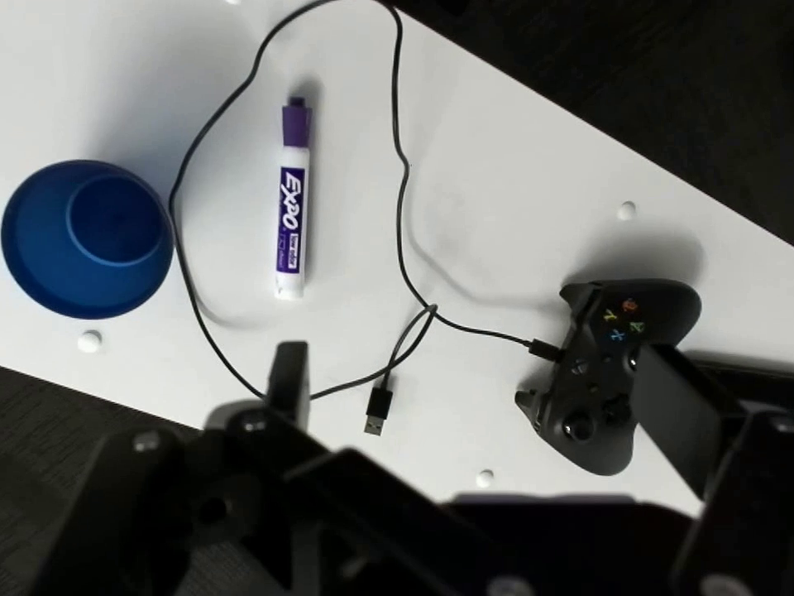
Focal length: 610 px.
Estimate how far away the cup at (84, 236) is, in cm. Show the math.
Real size ≈ 7.6 cm
Opposite edges: (66, 161), (105, 318)
Size in pixels = √((105 − 66)² + (318 − 161)²) = 162 px
Depth = focal length × real size ÷ size in pixels = 610 × 7.6 ÷ 162 = 28.6 cm
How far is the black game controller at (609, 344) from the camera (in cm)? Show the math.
Real size ≈ 13.6 cm
Opposite edges: (559, 452), (641, 279)
Size in pixels = √((641 − 559)² + (452 − 279)²) = 191 px
Depth = focal length × real size ÷ size in pixels = 610 × 13.6 ÷ 191 = 43.4 cm
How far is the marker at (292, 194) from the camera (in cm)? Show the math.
Real size ≈ 12.5 cm
Opposite edges: (288, 300), (297, 96)
Size in pixels = √((297 − 288)² + (300 − 96)²) = 204 px
Depth = focal length × real size ÷ size in pixels = 610 × 12.5 ÷ 204 = 37.4 cm
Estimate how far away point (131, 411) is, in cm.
102.9
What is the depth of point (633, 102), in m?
1.07
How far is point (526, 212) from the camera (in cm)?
41.8
